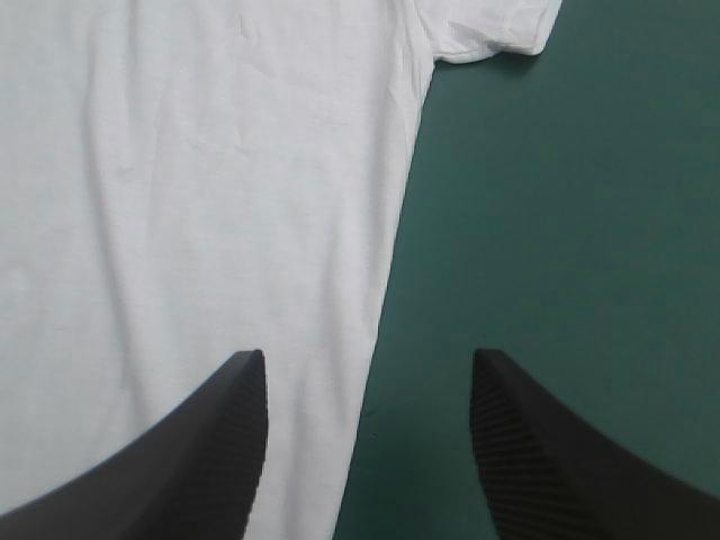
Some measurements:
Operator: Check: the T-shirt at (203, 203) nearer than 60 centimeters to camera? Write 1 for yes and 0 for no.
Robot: 1
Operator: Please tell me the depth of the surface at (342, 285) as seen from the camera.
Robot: Estimated at 29.8 centimeters.
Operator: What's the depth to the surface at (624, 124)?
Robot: 32.7 centimeters or so.
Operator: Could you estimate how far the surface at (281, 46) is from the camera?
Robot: It's roughly 34.1 centimeters from the lens.
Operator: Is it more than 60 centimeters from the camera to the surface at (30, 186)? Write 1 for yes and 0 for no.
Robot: 0
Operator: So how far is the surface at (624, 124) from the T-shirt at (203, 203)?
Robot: Close to 24.8 centimeters.
